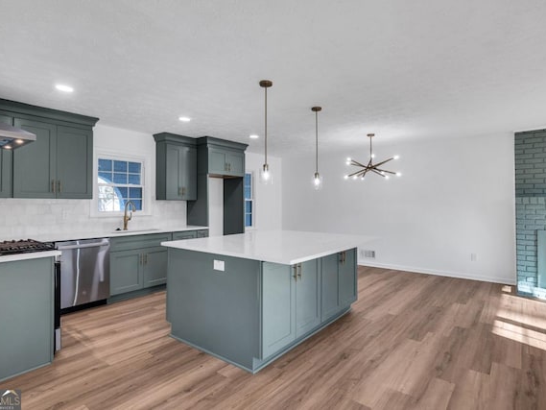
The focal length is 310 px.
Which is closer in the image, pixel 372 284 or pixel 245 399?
pixel 245 399

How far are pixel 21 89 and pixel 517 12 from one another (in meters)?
4.20

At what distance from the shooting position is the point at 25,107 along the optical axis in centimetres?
355

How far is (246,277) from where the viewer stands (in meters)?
2.56

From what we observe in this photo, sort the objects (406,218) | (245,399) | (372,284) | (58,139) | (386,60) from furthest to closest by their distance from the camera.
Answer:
(406,218) > (372,284) > (58,139) > (386,60) > (245,399)

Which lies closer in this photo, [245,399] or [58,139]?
[245,399]

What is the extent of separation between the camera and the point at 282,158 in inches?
316

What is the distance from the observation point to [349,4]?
1.84 m

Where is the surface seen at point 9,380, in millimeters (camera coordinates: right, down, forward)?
(-1977, 1315, 2305)

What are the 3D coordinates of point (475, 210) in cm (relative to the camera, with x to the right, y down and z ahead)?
(347, 10, 544)

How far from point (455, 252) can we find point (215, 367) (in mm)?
4837

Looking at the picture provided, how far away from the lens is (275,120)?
4.36 m

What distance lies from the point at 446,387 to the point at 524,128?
14.3 feet

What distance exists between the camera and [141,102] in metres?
3.54

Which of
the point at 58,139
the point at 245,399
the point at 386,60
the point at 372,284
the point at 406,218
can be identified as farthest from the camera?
the point at 406,218

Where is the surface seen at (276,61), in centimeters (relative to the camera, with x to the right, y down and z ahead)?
(3, -117, 257)

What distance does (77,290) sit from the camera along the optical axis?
3.78 metres

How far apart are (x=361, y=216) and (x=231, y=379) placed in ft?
16.4

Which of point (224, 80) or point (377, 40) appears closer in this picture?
point (377, 40)

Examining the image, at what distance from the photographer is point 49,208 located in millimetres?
4046

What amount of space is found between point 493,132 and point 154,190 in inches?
225

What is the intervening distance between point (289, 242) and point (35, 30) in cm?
260

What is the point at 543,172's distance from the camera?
4808mm
